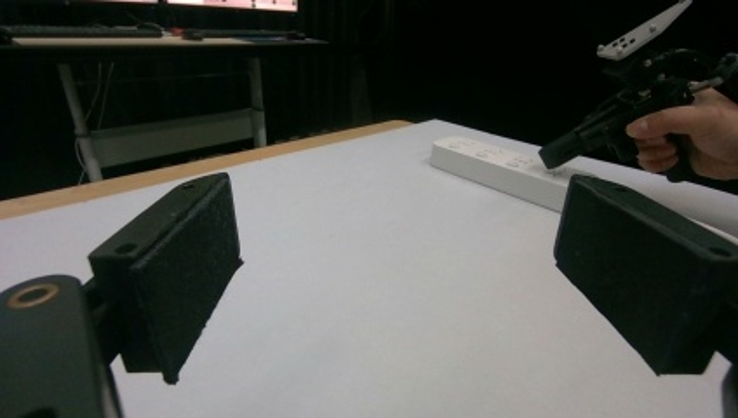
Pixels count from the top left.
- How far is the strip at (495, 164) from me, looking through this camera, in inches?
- That's 18.0 in.
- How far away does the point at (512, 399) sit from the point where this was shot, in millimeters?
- Maybe 205 mm.
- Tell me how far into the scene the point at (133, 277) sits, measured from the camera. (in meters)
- It's about 0.062 m away.
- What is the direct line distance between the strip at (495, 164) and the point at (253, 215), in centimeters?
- I'd say 28.7 cm.
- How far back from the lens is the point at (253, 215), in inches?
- 15.1 in from the camera.
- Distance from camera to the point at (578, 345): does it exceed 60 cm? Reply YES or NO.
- NO
